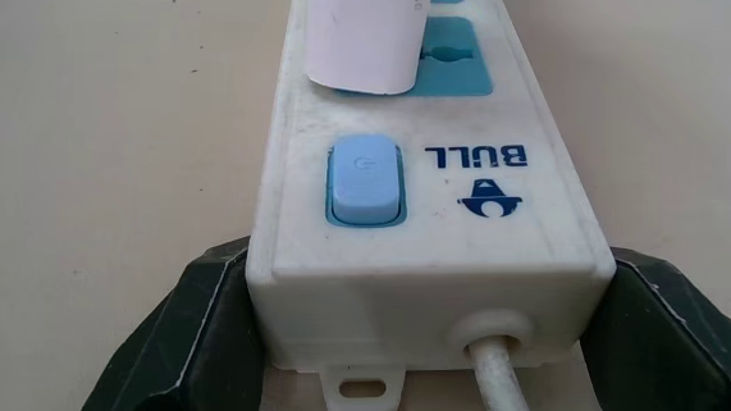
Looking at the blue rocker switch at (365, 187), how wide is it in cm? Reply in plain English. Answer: Probably around 1.2 cm.
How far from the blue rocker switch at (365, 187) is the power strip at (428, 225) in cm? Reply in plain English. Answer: Looks like 1.2 cm.
